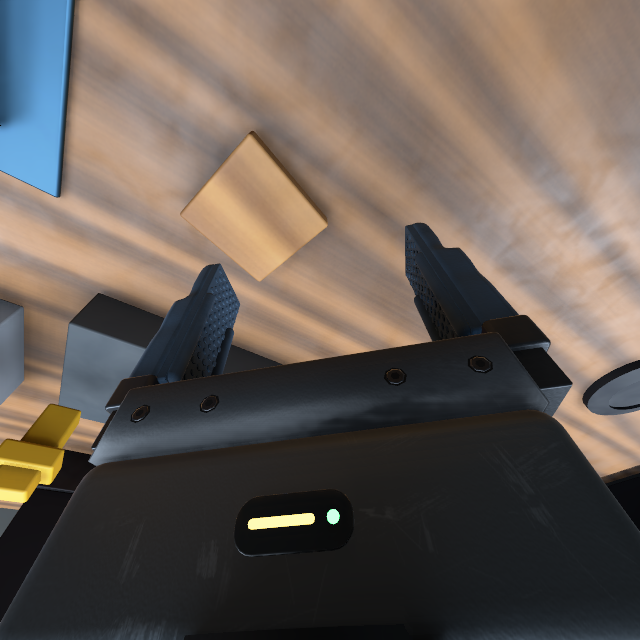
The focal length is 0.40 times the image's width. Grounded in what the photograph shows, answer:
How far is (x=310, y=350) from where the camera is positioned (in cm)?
29.0

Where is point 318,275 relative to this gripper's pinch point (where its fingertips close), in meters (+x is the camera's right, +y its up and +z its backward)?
(0.001, 0.009, -0.081)

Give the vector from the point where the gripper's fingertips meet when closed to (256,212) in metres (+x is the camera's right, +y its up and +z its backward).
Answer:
(-0.039, 0.042, -0.033)

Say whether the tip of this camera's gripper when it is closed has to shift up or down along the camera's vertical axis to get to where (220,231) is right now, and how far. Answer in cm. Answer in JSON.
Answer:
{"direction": "up", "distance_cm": 3.2}

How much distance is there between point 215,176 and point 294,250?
66 millimetres

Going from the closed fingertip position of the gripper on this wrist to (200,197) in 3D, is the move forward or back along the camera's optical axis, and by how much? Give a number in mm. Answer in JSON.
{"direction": "forward", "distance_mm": 26}

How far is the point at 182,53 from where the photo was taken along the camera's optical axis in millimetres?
144

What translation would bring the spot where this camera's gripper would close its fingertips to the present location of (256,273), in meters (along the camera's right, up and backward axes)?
(-0.045, 0.007, -0.062)

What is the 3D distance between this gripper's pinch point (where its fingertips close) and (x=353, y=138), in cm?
8.7

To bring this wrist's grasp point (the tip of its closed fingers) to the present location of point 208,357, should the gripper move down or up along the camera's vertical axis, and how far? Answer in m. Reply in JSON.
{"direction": "down", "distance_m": 0.044}

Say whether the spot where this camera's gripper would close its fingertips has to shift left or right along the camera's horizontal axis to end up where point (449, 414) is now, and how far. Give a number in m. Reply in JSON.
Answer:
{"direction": "right", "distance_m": 0.027}

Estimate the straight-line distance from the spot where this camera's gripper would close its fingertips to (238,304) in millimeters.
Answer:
49

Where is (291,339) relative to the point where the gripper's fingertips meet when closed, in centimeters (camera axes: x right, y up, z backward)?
(-2.6, -4.7, -12.8)

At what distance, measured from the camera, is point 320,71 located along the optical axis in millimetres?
150

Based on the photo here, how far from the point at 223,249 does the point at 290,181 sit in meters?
0.067

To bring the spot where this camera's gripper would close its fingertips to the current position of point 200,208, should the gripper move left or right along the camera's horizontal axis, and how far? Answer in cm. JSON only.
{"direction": "left", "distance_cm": 7.4}

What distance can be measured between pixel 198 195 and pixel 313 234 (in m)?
0.076

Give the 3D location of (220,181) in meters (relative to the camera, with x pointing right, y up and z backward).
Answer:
(-0.060, 0.084, -0.171)

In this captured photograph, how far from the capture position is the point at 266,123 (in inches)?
6.47

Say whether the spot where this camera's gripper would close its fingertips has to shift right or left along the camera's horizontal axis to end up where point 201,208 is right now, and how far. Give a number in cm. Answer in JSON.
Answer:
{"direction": "left", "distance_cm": 7.3}
